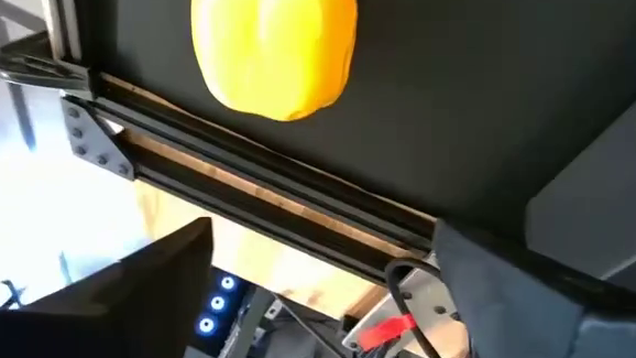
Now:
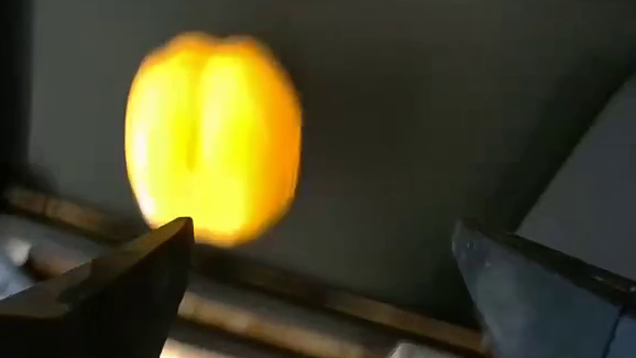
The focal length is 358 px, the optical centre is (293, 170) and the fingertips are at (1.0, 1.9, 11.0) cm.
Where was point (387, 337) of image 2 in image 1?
[421, 238]
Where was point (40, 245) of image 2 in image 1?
[131, 127]
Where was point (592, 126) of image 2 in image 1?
out of view
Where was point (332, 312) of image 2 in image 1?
[374, 210]
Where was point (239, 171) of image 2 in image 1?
[296, 51]
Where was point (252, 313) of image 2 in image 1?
[305, 201]
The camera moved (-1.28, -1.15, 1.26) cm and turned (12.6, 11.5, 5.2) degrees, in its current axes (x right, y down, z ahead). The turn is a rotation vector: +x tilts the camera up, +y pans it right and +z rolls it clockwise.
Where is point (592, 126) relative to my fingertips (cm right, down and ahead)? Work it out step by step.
In image 1: out of view, so can't triangulate
Depth ≈ 16.5 cm
Right of the camera ≈ 14.0 cm
Down from the camera ≈ -2.1 cm
From the fingertips = (right, down, depth) - fingertips = (14.0, -2.1, 16.5) - (1.0, 1.9, 11.0) = (13.0, -4.0, 5.5) cm
Would closing now pinch that exact spot? no
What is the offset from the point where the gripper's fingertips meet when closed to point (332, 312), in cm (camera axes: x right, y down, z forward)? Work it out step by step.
In image 1: (374, 210)
Lens distortion: small
Without the rotation = (374, 210) rotated by (-12.6, -11.5, -5.2) degrees = (310, 286)
Shift in y = 286 - 312 = -26 px
Pixels from centre = 286 - 170 = 116 px
Depth = (focal length * move down - pixels from centre * move ahead) / shift = (358 * (-1.15) - 116 * 1.26) / (-26) = (-411.7 - 146.16) / (-26) = -557.86 / (-26) = 21.5 cm
Right of the camera = (x - centre x) * depth / focal length = (332 - 293) * 21.5 / 358 = 2.3 cm
Down from the camera = (y - centre y) * depth / focal length = (312 - 170) * 21.5 / 358 = 8.5 cm
From the fingertips = (right, down, depth) - fingertips = (2.3, 8.5, 21.5) - (1.0, 1.9, 11.0) = (1.3, 6.6, 10.5) cm
Would closing now pinch that exact spot? no
